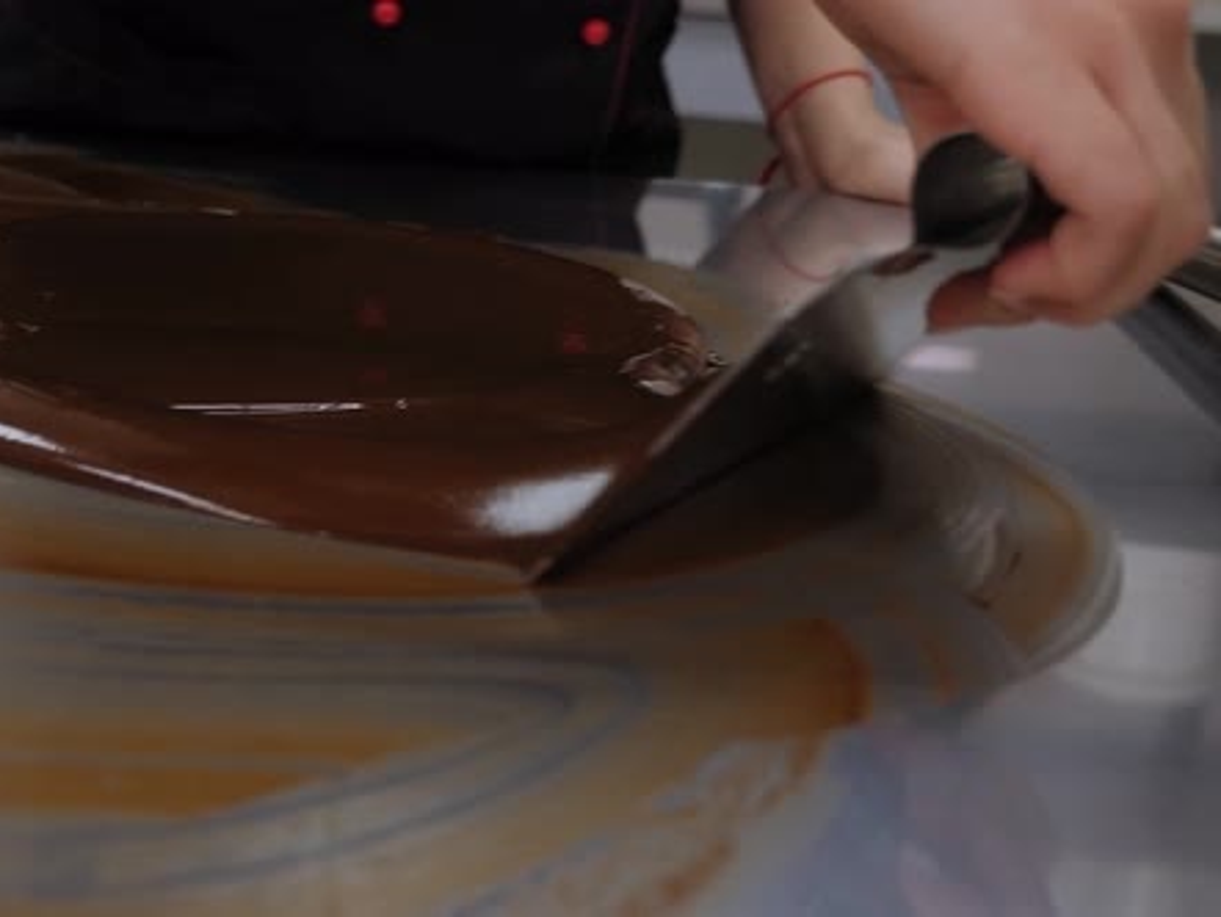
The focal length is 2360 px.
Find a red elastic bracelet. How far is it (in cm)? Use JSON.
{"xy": [813, 87], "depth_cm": 135.9}
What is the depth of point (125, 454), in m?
0.840
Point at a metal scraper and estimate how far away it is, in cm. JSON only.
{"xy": [835, 338], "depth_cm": 85.2}
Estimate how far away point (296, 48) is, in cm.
126.2
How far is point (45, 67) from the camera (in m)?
1.318
